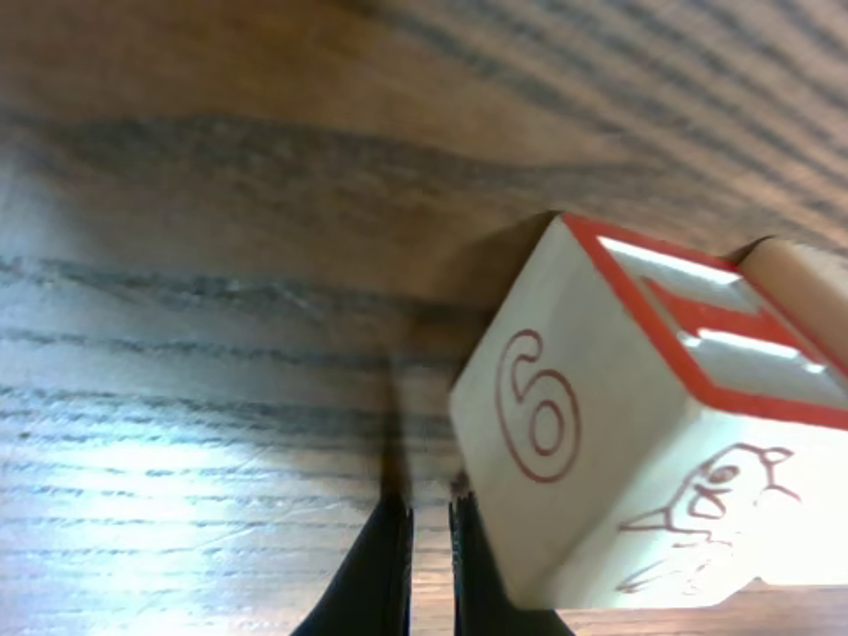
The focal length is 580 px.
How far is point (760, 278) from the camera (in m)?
0.07
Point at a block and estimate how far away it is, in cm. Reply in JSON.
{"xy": [663, 417], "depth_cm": 4.7}
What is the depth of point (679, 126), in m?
0.06
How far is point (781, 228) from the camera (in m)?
0.07
